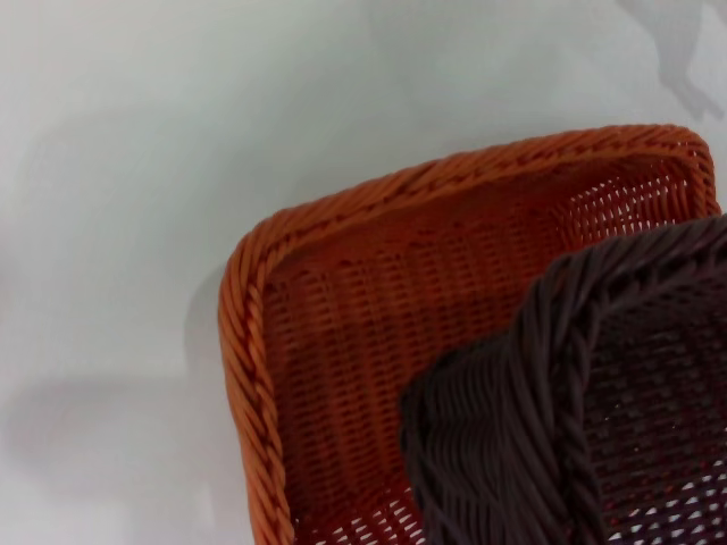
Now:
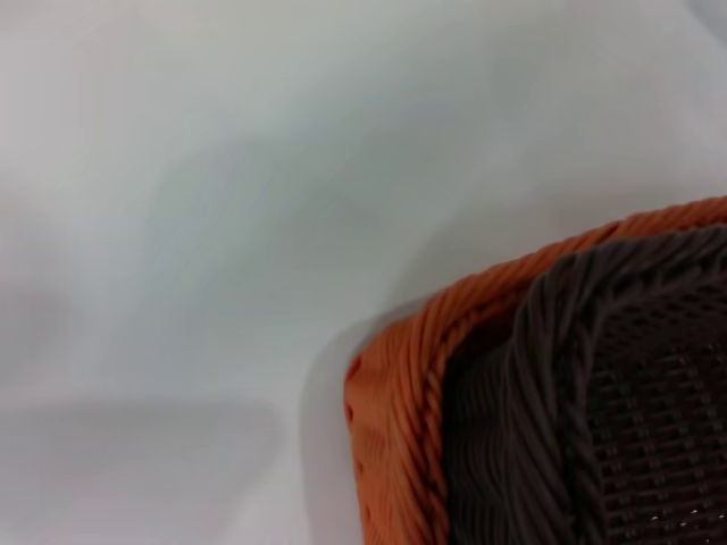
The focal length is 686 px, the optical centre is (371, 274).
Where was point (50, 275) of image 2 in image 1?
out of view
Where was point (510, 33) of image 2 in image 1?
out of view
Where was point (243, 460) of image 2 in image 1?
[179, 381]
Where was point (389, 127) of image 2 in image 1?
[276, 88]
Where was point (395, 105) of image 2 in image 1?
[280, 67]
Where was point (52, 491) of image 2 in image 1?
[18, 416]
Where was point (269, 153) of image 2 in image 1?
[169, 122]
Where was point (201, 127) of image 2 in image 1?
[105, 105]
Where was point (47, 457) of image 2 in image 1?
[9, 389]
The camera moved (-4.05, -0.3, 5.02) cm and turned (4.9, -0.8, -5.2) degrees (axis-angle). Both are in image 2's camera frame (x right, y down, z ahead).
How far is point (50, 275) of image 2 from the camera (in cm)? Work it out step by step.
Match in image 1: out of view, so can't triangulate
Depth by eye ≈ 22.4 cm
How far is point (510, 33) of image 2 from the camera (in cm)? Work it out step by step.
Match in image 1: out of view, so can't triangulate
Depth by eye ≈ 31.2 cm
